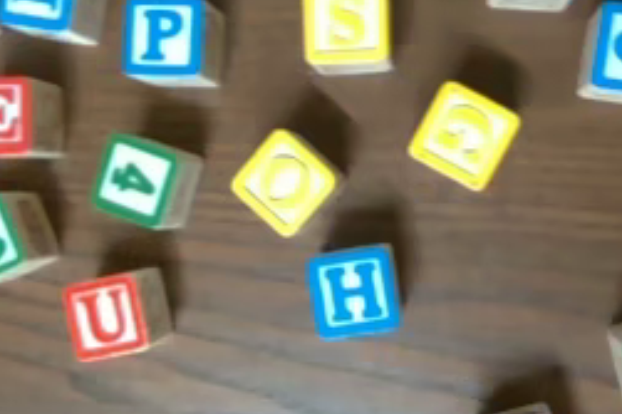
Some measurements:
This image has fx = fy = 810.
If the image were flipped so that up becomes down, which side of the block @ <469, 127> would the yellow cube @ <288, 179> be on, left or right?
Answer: left
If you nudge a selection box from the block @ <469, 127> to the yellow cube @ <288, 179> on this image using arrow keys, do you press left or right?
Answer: left
